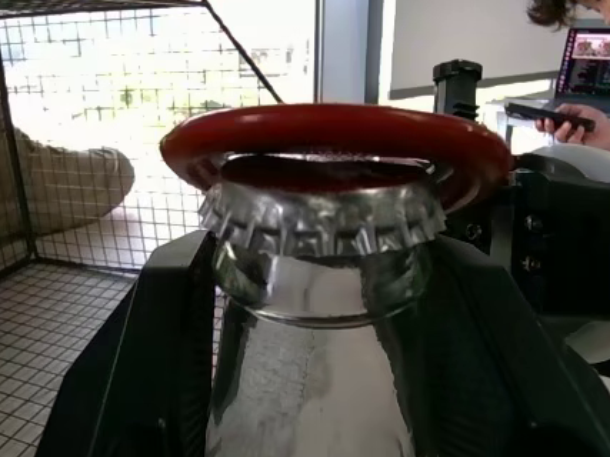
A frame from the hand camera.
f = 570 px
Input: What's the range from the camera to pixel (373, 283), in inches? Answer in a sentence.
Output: Measured from the camera, pixel (373, 283) is 3.0 inches away.
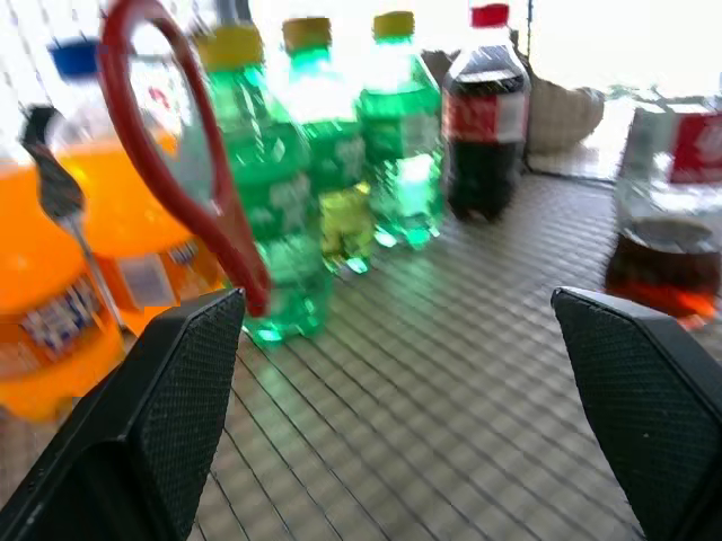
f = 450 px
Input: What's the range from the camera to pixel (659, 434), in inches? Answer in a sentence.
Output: Measured from the camera, pixel (659, 434) is 2.7 inches away.
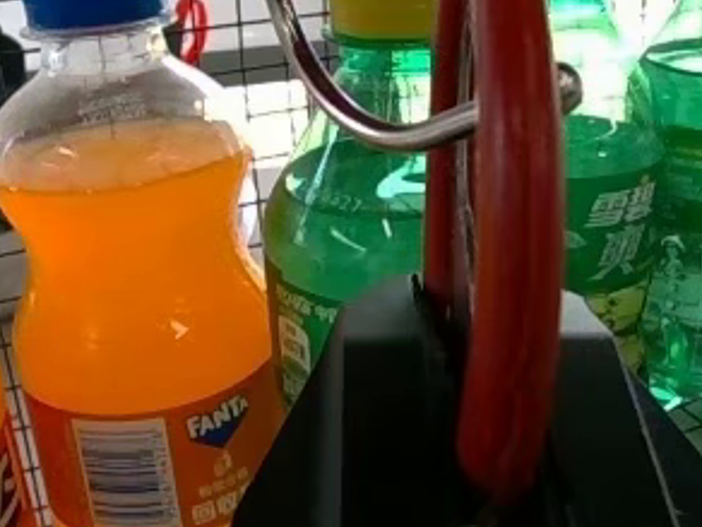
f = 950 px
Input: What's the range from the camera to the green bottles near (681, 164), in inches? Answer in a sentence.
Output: Measured from the camera, the green bottles near (681, 164) is 10.4 inches away.
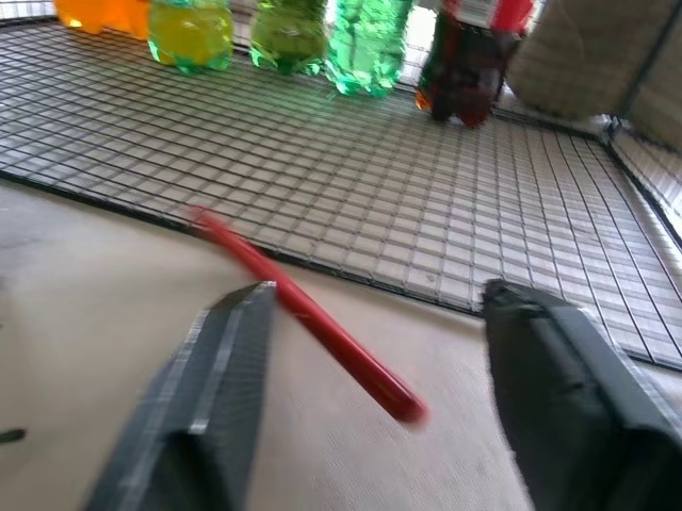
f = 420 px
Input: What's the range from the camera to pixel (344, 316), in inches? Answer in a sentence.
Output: Measured from the camera, pixel (344, 316) is 5.8 inches away.
